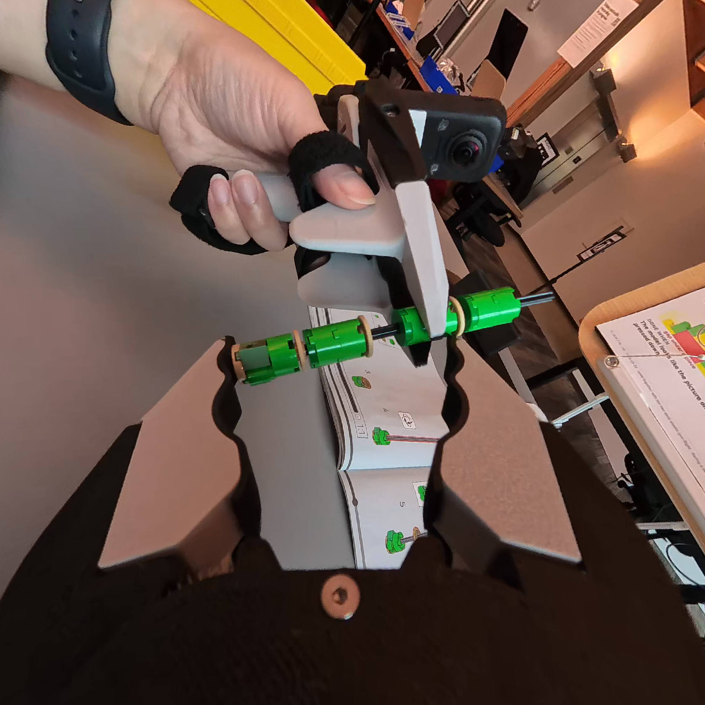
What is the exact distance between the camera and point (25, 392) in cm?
13.9

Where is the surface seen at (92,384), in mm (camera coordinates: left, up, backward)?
(125, -16, -157)

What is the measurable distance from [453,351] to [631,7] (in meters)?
3.95

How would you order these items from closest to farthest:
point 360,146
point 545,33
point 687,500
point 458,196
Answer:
point 360,146 < point 687,500 < point 458,196 < point 545,33

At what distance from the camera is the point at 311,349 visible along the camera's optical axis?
0.416ft

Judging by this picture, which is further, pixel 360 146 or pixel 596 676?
pixel 360 146

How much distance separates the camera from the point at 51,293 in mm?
165

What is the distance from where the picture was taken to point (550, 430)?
86 millimetres

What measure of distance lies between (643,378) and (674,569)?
113.51 inches

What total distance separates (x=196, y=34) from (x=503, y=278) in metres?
4.94

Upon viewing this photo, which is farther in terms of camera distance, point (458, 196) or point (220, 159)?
point (458, 196)

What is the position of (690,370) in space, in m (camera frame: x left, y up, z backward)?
(-0.346, -0.019, -0.350)

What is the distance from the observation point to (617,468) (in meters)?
3.37

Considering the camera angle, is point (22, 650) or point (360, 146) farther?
point (360, 146)

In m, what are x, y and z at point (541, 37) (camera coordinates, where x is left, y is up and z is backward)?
(-2.745, 4.583, -5.110)

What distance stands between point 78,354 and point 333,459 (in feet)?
0.52

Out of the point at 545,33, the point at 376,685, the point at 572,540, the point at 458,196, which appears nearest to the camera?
the point at 376,685

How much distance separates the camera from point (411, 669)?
0.04m

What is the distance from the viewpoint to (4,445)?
0.416 feet

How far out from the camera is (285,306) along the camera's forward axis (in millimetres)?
279

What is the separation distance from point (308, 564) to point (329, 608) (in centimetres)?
15.6

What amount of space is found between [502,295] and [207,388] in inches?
4.67

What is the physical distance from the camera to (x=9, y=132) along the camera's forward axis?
194 millimetres
